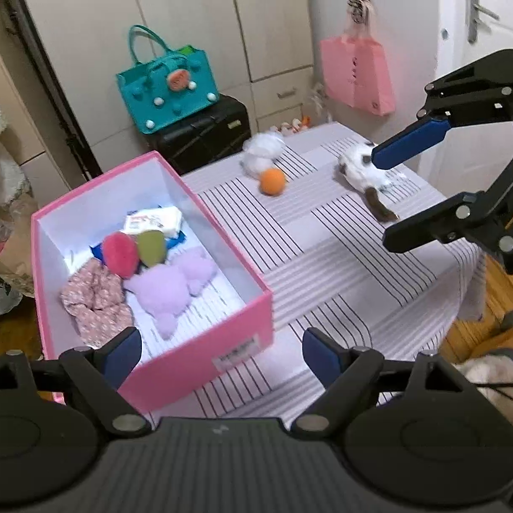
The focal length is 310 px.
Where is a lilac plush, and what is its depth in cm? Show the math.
Location: (165, 289)
Edge pixels: (145, 310), (212, 260)
Span in pixels = √((212 − 145)² + (310 − 260)²) = 84 px
True span ≈ 10.2 cm
Distance = focal length × true span / span in pixels = 310 × 10.2 / 84 = 37.6 cm
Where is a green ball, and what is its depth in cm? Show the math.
Location: (151, 243)
Edge pixels: (148, 231), (155, 264)
Span in pixels = √((155 − 148)² + (264 − 231)²) = 34 px
True span ≈ 4.5 cm
Distance = focal length × true span / span in pixels = 310 × 4.5 / 34 = 41.0 cm
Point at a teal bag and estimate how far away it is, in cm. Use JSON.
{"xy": [165, 90], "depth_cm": 86.8}
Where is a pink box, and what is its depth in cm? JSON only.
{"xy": [71, 224], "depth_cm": 42.6}
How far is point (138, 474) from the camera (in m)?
0.04
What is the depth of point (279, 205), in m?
0.47
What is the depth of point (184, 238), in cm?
43.9
